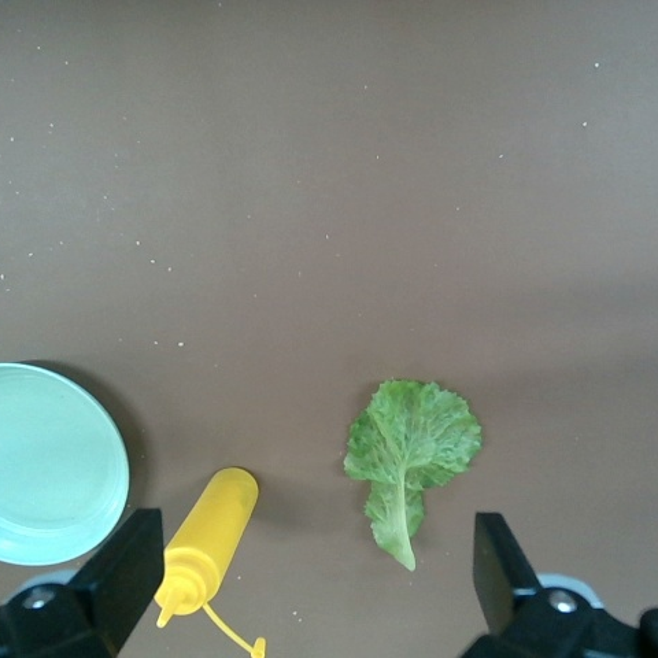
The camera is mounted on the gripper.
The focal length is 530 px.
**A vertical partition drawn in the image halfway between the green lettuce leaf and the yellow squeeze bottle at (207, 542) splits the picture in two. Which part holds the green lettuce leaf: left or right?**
Right

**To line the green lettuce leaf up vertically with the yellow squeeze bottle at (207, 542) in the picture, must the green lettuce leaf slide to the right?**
No

